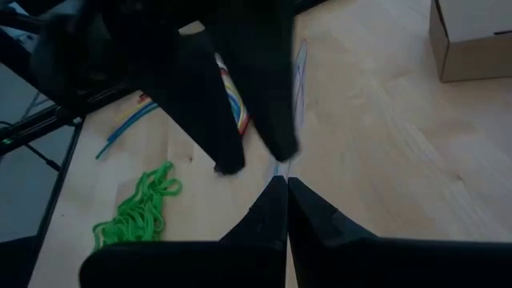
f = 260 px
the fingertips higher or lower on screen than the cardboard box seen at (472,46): Lower.
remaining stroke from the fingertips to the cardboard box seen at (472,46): 6.9 inches.
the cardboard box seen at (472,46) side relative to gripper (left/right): Right.
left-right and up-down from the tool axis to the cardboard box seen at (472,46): Right: 7.8 inches, up: 2.3 inches.
